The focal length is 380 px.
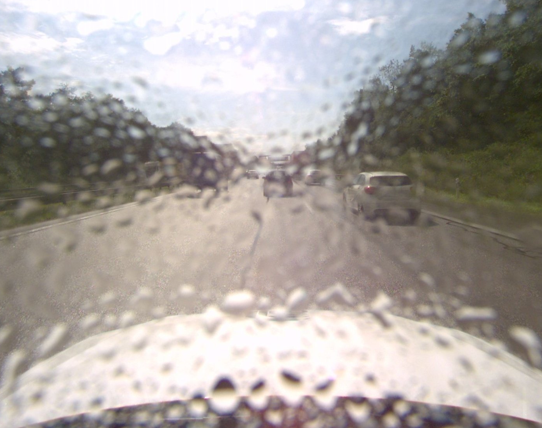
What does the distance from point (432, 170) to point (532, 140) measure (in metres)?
7.76

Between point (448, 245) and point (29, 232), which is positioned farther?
point (29, 232)

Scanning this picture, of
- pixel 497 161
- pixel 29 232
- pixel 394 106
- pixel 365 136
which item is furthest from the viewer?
pixel 365 136

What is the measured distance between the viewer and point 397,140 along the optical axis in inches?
1829

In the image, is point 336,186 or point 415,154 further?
point 415,154

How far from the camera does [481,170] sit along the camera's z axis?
22202 mm

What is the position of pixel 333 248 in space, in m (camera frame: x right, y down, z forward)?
(1.19, 0.63, 7.30)

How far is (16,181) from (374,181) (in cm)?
4846

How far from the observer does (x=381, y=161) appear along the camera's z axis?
4767 centimetres

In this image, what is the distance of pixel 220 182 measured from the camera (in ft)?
78.8

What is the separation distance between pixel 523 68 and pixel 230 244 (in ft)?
77.6

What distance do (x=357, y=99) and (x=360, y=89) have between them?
498cm

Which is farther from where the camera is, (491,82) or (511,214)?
(491,82)

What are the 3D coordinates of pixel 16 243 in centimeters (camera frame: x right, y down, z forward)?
(-561, 60, 849)

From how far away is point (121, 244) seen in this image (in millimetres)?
8280

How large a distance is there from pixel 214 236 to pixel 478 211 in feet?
30.0

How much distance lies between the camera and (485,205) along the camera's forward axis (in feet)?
49.7

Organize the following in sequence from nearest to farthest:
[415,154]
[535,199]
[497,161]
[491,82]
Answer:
[535,199]
[497,161]
[491,82]
[415,154]

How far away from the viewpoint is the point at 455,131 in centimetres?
3367

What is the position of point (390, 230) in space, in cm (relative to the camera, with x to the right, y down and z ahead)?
(295, 39, 948)

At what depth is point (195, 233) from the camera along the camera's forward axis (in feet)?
30.8

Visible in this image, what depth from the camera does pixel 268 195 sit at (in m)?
22.3

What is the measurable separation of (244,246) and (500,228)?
21.1ft
